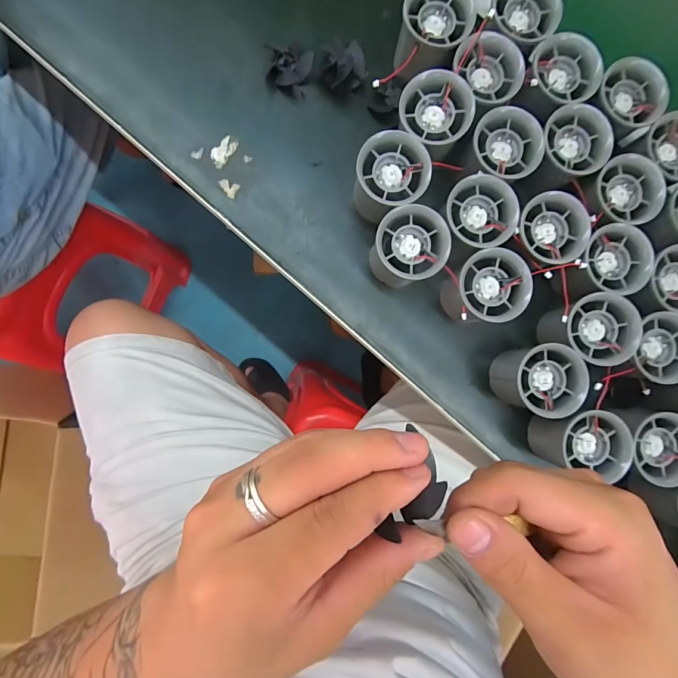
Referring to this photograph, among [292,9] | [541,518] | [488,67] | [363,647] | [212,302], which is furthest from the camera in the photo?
[212,302]

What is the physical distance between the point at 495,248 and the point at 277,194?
0.614 feet

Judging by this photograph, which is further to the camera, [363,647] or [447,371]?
[447,371]

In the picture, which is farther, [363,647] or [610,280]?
[610,280]

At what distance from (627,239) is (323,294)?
0.252 metres

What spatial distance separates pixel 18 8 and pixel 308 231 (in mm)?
300

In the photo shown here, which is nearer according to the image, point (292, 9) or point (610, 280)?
point (610, 280)

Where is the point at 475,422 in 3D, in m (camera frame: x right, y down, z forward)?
(0.121, 0.075, 0.325)

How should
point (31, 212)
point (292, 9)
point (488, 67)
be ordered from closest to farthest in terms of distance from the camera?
point (488, 67)
point (292, 9)
point (31, 212)

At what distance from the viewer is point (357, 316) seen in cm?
32.3

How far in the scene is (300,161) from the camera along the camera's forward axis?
12.74 inches

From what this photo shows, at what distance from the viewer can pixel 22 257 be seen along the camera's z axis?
51.4 centimetres

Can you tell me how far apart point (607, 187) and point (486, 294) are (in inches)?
5.27

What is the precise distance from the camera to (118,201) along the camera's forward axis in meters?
1.021

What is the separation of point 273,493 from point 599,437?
0.929 feet

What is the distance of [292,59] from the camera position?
1.031ft

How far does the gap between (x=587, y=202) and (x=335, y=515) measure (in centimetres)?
31.9

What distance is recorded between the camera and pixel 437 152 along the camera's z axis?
306 mm

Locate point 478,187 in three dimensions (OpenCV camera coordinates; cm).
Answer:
(11.0, -11.9, 28.8)

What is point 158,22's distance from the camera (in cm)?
31.7

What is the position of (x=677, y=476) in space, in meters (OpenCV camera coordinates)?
(0.267, 0.109, 0.288)

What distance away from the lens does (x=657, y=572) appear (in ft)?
0.427

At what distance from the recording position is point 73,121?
52.7 cm
